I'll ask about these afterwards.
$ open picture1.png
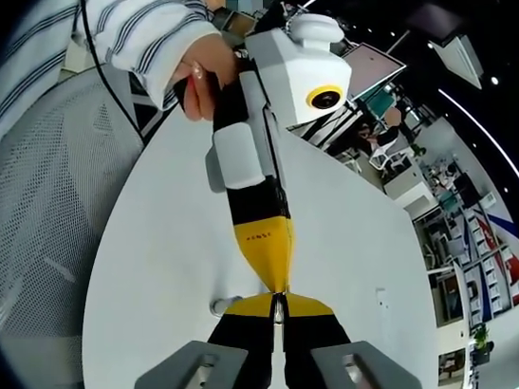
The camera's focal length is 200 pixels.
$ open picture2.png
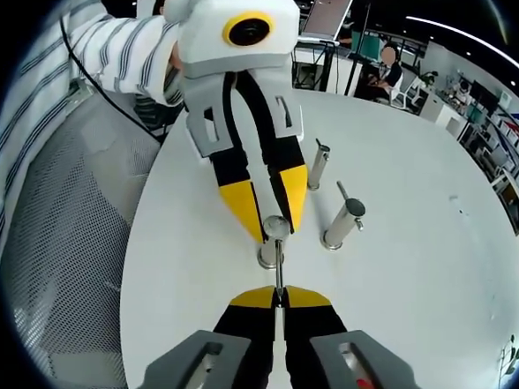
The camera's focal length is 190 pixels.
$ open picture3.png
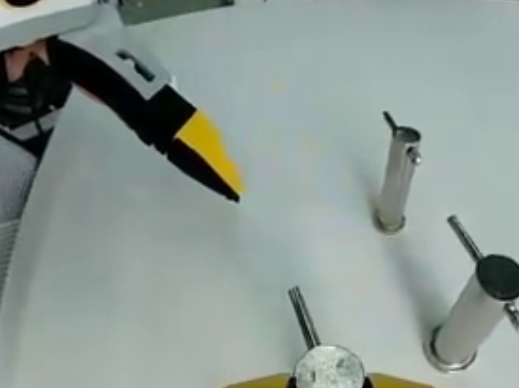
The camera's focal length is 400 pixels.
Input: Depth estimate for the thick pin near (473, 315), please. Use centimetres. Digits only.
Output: 12.2
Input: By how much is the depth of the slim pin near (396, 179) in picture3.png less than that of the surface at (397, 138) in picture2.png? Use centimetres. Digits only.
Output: 17.8
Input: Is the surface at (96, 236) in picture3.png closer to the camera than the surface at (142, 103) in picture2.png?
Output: Yes
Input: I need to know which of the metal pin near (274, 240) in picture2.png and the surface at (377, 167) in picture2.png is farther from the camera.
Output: surface at (377, 167) in picture2.png
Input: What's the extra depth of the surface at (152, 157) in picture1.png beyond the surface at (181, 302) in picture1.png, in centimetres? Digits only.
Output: 9.4
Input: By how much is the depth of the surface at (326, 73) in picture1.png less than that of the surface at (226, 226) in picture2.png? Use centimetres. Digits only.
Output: 9.4
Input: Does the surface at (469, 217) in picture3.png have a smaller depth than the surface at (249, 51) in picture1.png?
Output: No
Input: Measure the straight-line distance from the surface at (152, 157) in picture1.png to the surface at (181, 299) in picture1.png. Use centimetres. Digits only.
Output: 22.8
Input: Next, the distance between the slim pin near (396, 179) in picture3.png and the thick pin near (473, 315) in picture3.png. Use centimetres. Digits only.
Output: 8.1
